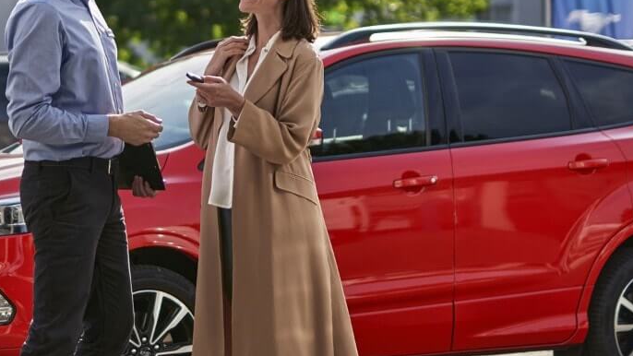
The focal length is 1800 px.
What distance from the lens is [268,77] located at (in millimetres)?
5925

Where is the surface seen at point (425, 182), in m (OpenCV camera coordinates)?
(0.47, 0.02, 7.79)

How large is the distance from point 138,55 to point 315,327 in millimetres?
32846

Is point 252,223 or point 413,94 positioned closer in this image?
point 252,223

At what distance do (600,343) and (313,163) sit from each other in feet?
5.65

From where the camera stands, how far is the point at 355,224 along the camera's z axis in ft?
25.0

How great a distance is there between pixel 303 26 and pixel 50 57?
3.05 feet

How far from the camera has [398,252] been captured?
7728 mm

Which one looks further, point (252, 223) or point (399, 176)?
point (399, 176)

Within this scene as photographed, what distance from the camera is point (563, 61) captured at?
8553 mm

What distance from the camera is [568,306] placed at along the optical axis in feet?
27.0

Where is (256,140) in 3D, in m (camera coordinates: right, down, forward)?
(-0.19, -0.12, 5.76)

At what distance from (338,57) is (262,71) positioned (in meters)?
1.90

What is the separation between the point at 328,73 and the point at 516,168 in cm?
97

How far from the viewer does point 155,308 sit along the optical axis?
721 cm

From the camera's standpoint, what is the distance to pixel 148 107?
7.98 metres

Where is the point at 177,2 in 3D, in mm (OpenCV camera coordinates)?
(-2581, -3267, 33498)

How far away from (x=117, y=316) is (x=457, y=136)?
2.65m

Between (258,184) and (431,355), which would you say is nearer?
(258,184)

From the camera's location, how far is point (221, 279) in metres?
6.03

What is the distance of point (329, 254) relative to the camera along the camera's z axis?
6.09 metres
